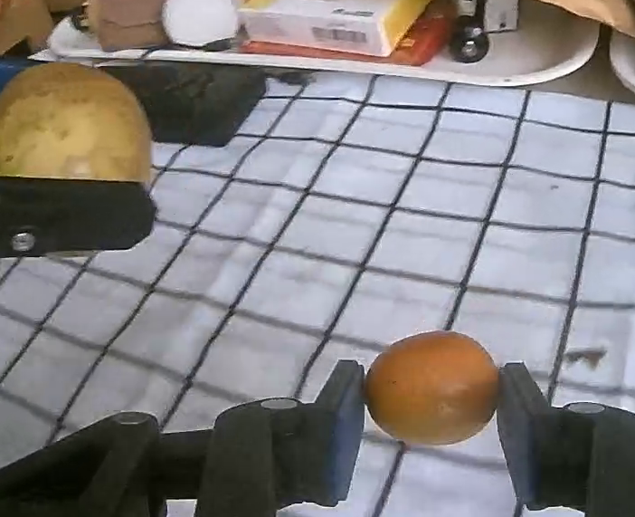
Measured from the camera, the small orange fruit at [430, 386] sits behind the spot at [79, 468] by 2.3 in.
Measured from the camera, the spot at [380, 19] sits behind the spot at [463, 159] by 2.2 in.
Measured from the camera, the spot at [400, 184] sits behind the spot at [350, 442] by 8.7 in.
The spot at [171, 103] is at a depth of 16.6 in.
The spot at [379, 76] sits 16.0 in from the camera.
